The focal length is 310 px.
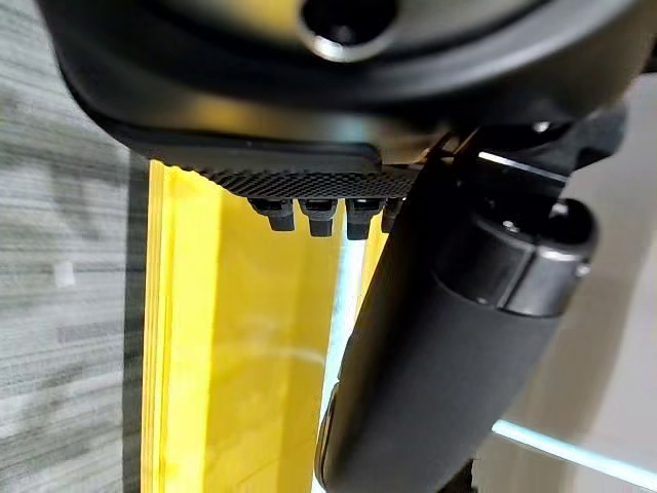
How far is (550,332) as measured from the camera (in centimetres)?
6.3

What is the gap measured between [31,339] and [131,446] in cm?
33.9

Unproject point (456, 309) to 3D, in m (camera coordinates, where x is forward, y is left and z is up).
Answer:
(0.060, -0.022, -0.010)

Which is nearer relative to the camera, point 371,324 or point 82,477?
point 371,324

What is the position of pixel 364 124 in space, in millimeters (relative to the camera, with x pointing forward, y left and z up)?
(53, -4, 23)

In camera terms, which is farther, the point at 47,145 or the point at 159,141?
the point at 47,145

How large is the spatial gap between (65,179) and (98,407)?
0.446 meters

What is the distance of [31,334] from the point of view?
51.0 centimetres

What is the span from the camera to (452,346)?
65mm

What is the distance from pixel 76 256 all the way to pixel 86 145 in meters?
0.192

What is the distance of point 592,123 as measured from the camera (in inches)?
2.01

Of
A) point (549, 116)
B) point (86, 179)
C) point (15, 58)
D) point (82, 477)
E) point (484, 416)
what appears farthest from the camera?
point (82, 477)

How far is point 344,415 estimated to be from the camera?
0.088 metres

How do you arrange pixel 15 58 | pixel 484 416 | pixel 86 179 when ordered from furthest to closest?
pixel 86 179 > pixel 15 58 > pixel 484 416

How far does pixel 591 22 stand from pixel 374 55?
0.026m

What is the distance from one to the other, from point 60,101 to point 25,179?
135mm

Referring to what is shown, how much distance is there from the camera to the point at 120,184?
1.884 feet

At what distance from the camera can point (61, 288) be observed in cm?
53.2

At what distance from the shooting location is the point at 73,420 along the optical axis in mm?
586

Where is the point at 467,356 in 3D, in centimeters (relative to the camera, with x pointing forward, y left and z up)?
(6.5, -2.6, -2.0)

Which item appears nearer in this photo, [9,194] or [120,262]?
[9,194]

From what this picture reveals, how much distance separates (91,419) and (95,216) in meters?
0.406

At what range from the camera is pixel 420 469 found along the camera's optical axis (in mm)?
85
